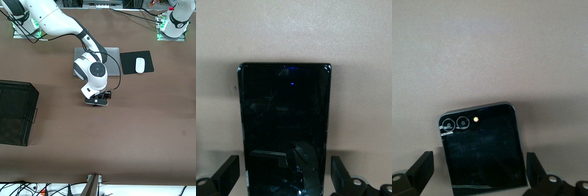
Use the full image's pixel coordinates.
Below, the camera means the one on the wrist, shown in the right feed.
**Question:** vertical gripper-frame offset to the small black flip phone at (481,148)? Tell me briefly.
**Answer:** Moving 1.8 centimeters up aligns it.

**Question:** If I'm looking through this camera, how far away is the small black flip phone at (481,148)? Tell me briefly.
**Answer:** Approximately 14.0 centimeters.

**Question:** What lateral correction lines the TCP up with the small black flip phone at (481,148)? Tell me briefly.
**Answer:** Close to 0.2 centimeters to the right.

